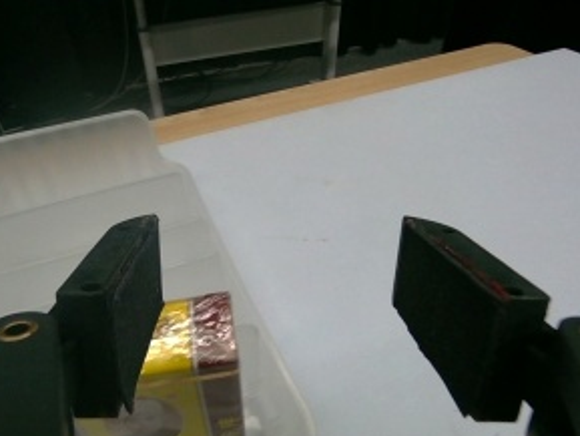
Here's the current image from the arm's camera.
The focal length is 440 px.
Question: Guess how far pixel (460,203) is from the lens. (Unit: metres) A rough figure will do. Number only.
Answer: 0.36

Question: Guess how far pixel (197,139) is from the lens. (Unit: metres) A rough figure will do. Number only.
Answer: 0.43

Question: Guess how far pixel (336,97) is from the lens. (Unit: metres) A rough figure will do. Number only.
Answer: 0.53

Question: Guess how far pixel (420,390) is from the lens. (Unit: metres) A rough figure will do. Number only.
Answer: 0.24

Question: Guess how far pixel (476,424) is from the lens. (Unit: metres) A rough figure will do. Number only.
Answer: 0.23

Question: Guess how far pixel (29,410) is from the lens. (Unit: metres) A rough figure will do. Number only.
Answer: 0.05

